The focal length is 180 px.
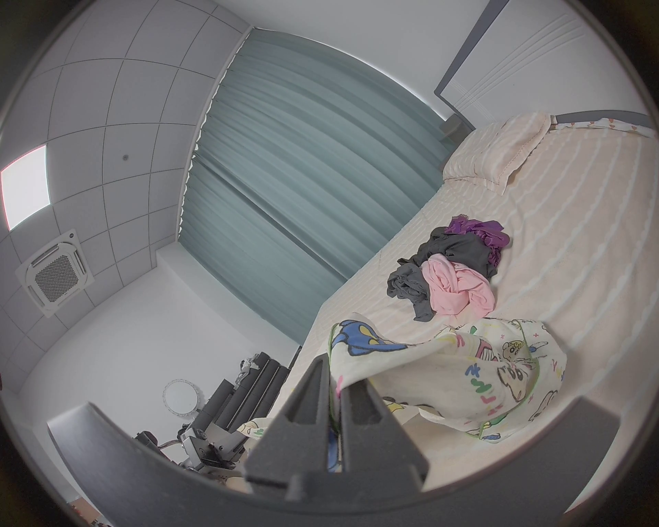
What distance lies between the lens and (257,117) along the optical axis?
140.2 cm

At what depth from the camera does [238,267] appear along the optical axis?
237.6 centimetres

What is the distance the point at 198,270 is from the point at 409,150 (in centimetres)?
328.9

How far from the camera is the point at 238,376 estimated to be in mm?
2060

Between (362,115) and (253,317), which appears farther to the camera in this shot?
(253,317)

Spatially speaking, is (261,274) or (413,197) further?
(261,274)

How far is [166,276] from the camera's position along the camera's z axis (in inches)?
91.88

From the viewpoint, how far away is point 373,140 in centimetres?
128.8

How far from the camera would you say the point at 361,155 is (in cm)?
136.9

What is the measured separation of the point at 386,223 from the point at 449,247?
3.941 feet

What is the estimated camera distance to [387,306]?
71.0 cm

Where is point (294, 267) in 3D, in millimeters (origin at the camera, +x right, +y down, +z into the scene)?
(-406, 43, 2090)

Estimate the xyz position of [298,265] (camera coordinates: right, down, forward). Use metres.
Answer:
(-0.356, 0.022, 2.065)

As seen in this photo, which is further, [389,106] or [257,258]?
[257,258]

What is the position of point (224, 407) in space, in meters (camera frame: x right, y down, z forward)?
(-1.270, 1.758, 1.602)

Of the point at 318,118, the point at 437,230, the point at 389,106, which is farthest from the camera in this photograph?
the point at 318,118

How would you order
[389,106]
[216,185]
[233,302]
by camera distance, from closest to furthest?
1. [389,106]
2. [216,185]
3. [233,302]

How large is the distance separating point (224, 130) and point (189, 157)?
2.363 ft

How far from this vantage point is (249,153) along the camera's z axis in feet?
5.230

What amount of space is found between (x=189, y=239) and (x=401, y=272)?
319.5cm

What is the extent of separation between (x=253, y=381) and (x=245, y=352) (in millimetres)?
586

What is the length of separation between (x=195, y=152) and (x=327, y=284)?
8.043 feet

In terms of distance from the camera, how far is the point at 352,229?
1686 mm
